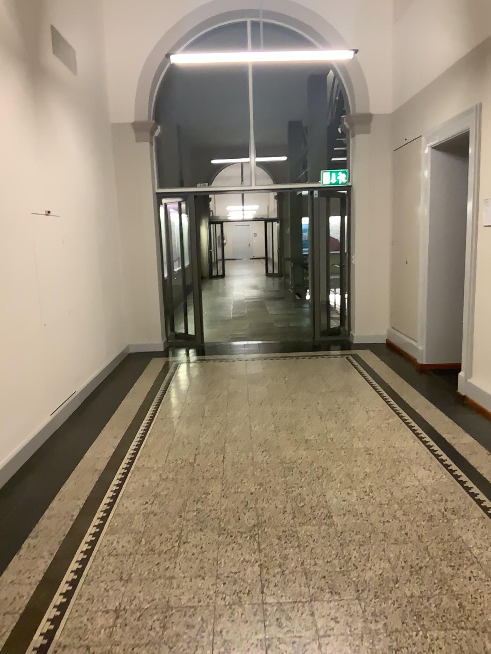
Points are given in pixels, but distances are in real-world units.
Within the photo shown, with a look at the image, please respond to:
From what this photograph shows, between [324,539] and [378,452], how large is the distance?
3.83 ft

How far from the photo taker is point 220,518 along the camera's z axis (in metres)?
2.92

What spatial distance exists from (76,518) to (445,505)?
79.4 inches

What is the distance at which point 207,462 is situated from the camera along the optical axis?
12.0ft

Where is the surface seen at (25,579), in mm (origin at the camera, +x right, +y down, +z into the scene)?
(-988, 1175, 2457)

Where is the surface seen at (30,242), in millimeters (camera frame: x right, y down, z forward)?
(-1581, -571, 4027)

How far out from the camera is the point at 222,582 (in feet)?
7.83

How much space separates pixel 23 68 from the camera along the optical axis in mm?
4066

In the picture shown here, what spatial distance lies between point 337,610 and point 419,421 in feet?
7.69

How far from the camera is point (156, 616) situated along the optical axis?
219 cm

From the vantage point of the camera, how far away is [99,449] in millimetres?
3910

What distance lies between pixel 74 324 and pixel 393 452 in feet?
9.85

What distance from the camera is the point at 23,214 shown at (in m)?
3.91

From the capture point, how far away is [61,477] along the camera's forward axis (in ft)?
11.4

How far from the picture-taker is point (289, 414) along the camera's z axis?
4.57 meters

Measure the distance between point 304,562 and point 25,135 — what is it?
3.46 m

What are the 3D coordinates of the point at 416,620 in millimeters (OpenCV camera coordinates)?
(672, 1175, 2123)

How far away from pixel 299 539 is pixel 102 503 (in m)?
1.17
